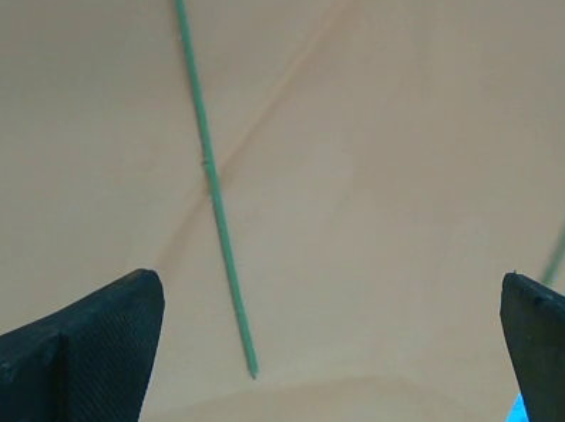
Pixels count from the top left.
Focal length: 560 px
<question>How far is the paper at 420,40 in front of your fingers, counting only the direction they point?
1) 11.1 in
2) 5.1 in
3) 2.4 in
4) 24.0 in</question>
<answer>1</answer>
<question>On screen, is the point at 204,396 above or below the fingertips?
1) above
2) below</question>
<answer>2</answer>
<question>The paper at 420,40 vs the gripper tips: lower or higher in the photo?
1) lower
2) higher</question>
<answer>2</answer>
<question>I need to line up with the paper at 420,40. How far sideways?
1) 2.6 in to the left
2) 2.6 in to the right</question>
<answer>2</answer>
